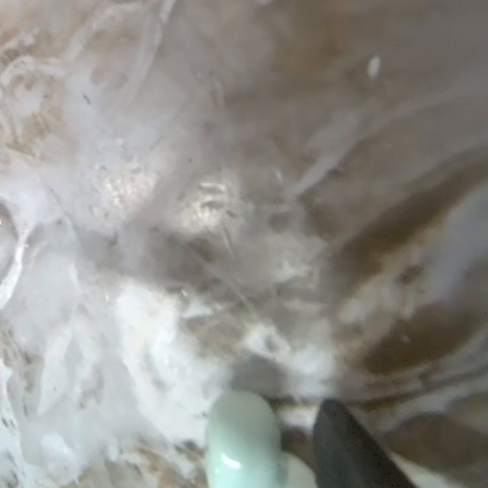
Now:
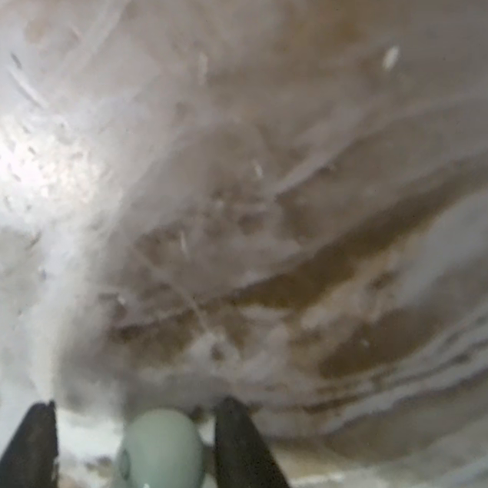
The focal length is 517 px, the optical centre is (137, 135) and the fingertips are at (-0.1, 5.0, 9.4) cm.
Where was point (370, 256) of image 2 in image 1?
[391, 250]
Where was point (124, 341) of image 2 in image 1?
[191, 331]
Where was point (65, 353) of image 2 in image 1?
[147, 341]
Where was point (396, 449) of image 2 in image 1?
[460, 456]
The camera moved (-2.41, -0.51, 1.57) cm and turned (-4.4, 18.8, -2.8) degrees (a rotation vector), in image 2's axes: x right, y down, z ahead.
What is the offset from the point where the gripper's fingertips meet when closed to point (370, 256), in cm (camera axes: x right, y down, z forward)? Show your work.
Match in image 1: (391, 250)
Lens distortion: small
Corrected for the turn = (391, 250) rotated by (4.4, -18.8, 2.8) degrees = (198, 207)
Parallax in x = 198 - 370 = -172 px
Pixels from centre = 198 - 137 = 61 px
Depth = (focal length * move right - pixels from centre * move ahead) / parallax = (517 * (-2.41) - 61 * 1.57) / (-172) = (-1245.97 - 95.77) / (-172) = -1341.74 / (-172) = 7.8 cm
Right of the camera = (x - centre x) * depth / focal length = (370 - 137) * 7.8 / 517 = 3.5 cm
Down from the camera = (y - centre y) * depth / focal length = (256 - 135) * 7.8 / 517 = 1.8 cm
From the fingertips = (right, down, depth) - fingertips = (3.5, 1.8, 7.8) - (-0.1, 5.0, 9.4) = (3.6, -3.2, -1.6) cm
Between the fingers? no
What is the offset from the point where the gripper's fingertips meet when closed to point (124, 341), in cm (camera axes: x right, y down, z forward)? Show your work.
Match in image 1: (191, 331)
Lens distortion: small
Corrected for the turn = (191, 331) rotated by (4.4, -18.8, 2.8) degrees = (11, 289)
Parallax in x = 11 - 124 = -113 px
Pixels from centre = 11 - 137 = -126 px
Depth = (focal length * move right - pixels from centre * move ahead) / parallax = (517 * (-2.41) - (-126) * 1.57) / (-113) = (-1245.97 - (-197.82)) / (-113) = -1048.15 / (-113) = 9.3 cm
Right of the camera ≈ -0.2 cm
Down from the camera ≈ 3.5 cm
From the fingertips = (right, down, depth) - fingertips = (-0.2, 3.5, 9.3) - (-0.1, 5.0, 9.4) = (-0.1, -1.5, -0.1) cm
Between the fingers? maybe
